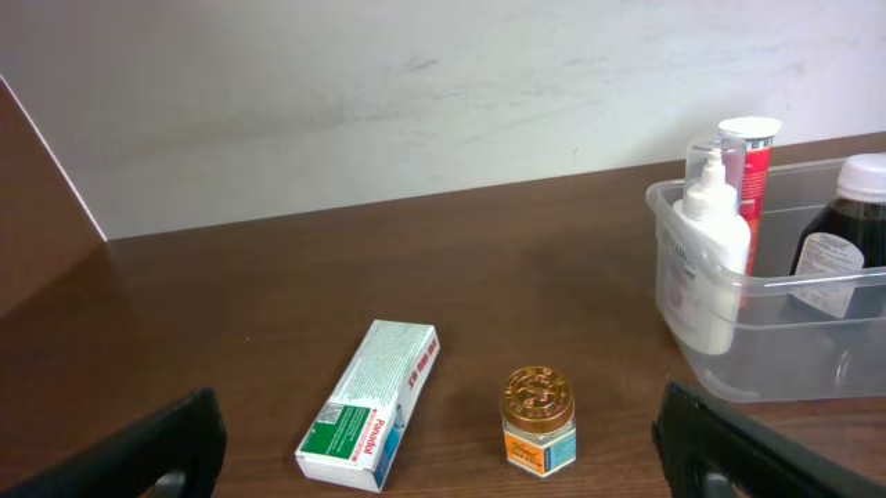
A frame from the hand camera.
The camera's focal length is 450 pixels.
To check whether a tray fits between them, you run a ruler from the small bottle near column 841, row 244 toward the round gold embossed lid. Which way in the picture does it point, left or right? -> Left
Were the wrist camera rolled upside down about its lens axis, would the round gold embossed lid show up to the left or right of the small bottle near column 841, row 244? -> Right
